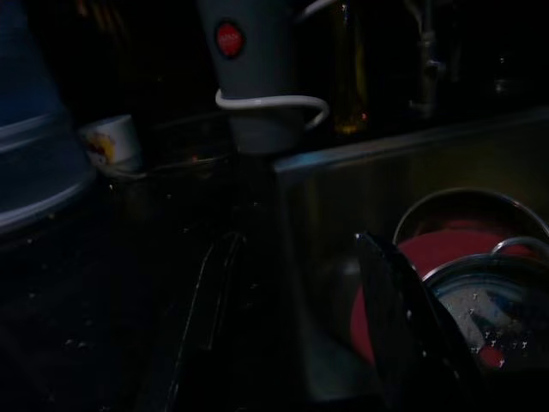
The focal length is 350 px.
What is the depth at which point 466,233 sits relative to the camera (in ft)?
1.152

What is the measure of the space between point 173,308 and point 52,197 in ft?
1.514

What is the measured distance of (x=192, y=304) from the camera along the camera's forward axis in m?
0.072

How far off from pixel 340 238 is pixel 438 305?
0.416 m

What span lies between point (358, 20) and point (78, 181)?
433 millimetres

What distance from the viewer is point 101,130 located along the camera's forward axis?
1.648ft

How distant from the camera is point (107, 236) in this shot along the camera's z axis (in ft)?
1.173

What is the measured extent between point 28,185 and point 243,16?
33.5 centimetres

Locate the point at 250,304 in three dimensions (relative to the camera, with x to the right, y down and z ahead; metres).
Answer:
(-0.016, 0.065, 0.222)

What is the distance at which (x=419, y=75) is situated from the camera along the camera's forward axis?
50.3cm

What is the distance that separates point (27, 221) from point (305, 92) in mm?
399

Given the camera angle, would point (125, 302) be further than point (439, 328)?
Yes

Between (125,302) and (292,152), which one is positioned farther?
(292,152)

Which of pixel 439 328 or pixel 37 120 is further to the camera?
pixel 37 120

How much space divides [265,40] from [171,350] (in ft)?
1.372

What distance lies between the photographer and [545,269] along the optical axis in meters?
0.297

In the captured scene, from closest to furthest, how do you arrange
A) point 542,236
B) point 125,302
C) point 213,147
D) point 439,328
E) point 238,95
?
point 439,328, point 125,302, point 542,236, point 238,95, point 213,147

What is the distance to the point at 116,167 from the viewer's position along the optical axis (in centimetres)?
52.5

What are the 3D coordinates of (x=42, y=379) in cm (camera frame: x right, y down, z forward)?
(-13.5, 10.2, 20.0)

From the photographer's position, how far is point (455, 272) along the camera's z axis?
1.058 ft

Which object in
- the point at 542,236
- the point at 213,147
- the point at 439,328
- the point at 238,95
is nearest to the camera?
the point at 439,328

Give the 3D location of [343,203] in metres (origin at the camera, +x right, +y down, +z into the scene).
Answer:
(0.094, 0.001, 0.479)

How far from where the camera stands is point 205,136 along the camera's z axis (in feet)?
1.935
